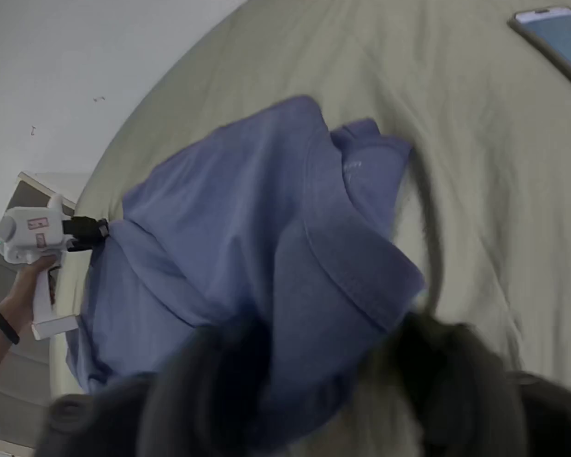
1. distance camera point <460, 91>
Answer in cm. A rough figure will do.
It's about 12 cm away.
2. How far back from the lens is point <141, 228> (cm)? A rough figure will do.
About 26 cm from the camera.
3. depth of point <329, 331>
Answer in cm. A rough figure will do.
10 cm, roughly.
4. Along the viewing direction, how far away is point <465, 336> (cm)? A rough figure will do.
7 cm from the camera.
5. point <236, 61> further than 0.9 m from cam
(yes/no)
No
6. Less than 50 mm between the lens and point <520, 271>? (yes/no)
No
